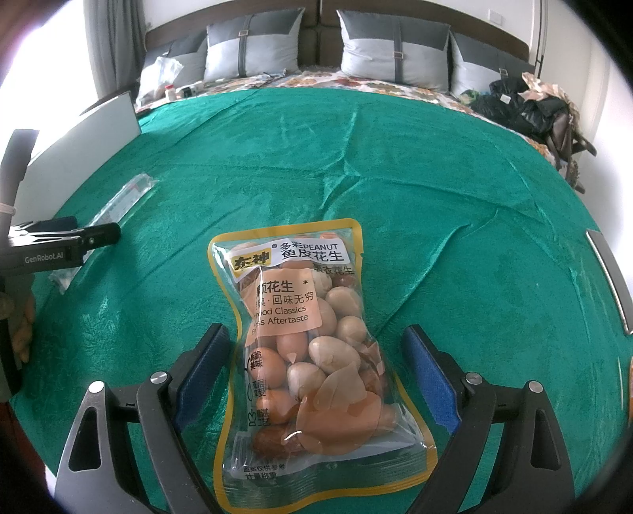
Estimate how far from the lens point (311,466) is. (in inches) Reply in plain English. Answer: It's 2.4 inches away.
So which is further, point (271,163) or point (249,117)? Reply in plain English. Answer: Point (249,117), it's more distant.
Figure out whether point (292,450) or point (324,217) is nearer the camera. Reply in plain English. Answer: Point (292,450) is closer.
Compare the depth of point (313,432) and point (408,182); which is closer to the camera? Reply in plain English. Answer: It's point (313,432).
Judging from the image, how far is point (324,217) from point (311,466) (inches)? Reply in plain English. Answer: Approximately 5.9 inches.
